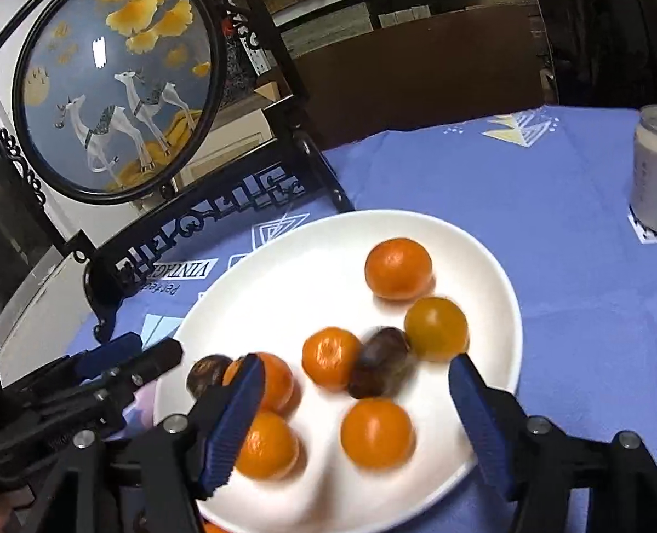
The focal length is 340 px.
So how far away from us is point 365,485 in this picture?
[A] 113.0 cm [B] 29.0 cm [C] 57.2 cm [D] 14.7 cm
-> [D]
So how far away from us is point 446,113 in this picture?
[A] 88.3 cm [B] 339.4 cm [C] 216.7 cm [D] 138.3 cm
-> [A]
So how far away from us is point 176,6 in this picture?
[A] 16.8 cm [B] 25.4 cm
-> [B]
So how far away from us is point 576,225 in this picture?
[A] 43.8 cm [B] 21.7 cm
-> [B]
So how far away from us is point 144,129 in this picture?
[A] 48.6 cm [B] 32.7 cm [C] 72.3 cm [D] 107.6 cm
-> [B]
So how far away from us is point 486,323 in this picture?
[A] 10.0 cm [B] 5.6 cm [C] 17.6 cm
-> [C]
